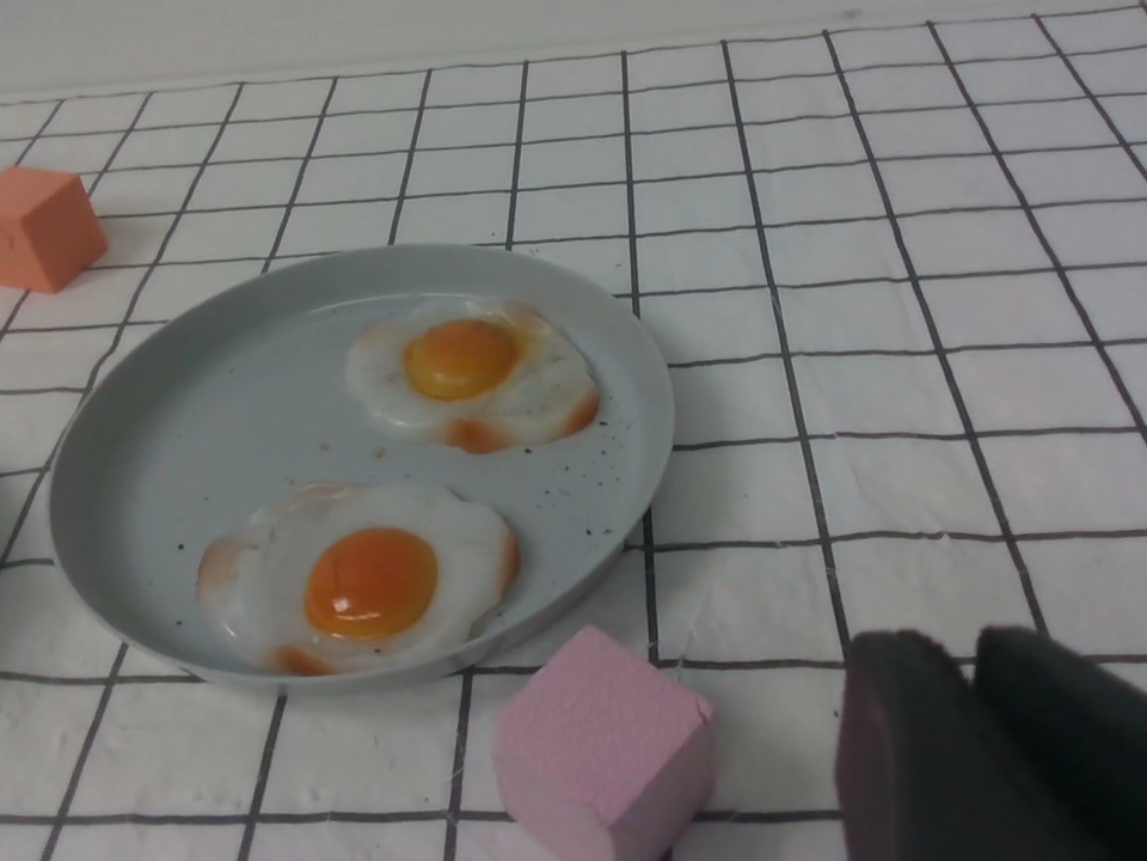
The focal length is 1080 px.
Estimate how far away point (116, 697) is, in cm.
28.8
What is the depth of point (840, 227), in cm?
40.4
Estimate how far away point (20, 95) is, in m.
0.578
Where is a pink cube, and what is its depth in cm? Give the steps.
Position in the image: (605, 727)
Opposite edges: (519, 693), (688, 822)
Size in pixels = √((688 − 519)² + (822 − 693)²) = 213 px
True size ≈ 4.7 cm
Distance = focal length × true size ÷ size in pixels = 1080 × 4.7 ÷ 213 = 23.8 cm
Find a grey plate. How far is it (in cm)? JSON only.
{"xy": [218, 422], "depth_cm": 36.0}
